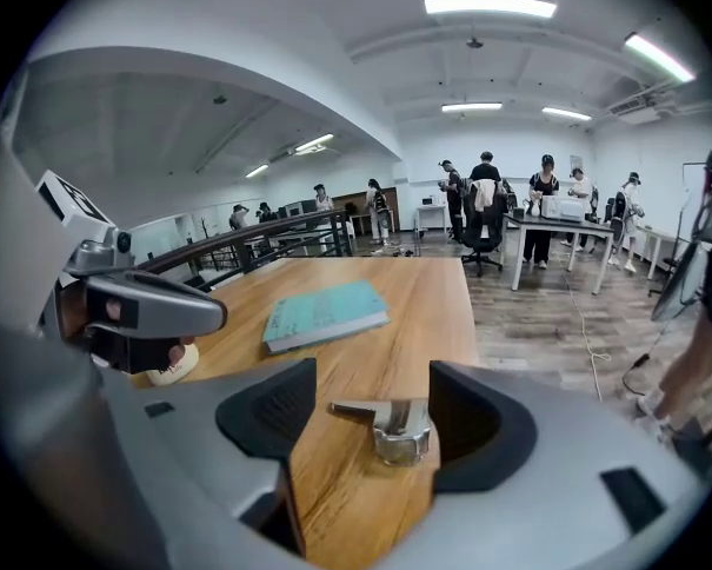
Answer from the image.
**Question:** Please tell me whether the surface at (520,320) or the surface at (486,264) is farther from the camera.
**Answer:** surface at (486,264)

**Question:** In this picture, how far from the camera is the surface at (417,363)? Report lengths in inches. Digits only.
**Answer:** 9.9

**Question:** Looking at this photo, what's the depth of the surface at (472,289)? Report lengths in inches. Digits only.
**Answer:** 68.5

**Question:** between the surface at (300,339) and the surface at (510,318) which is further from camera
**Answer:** surface at (510,318)

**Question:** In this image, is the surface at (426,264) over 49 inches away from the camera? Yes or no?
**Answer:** No

